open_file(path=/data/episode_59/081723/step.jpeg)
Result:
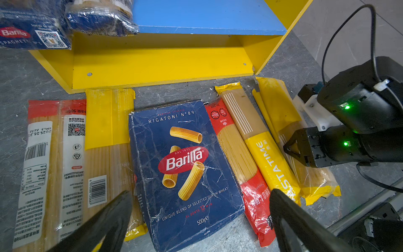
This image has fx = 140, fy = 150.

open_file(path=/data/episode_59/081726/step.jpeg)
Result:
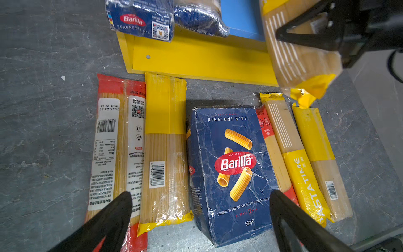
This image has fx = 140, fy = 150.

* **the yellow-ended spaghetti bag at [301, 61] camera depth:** 19.9cm.
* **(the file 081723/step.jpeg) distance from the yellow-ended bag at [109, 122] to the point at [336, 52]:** 83.7cm.
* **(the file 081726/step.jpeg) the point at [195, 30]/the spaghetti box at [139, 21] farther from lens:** The point at [195, 30].
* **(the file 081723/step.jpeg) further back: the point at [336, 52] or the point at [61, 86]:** The point at [336, 52].
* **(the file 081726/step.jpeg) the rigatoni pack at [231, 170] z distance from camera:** 24.4cm.
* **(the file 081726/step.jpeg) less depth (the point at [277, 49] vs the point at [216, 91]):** The point at [277, 49].
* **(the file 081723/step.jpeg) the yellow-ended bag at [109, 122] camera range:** 26.5cm.
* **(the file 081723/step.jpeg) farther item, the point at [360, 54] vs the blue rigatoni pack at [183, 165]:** The point at [360, 54].
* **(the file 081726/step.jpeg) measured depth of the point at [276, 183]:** 25.1cm.
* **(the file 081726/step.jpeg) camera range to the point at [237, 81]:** 38.2cm.
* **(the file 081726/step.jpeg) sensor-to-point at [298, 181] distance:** 31.1cm.
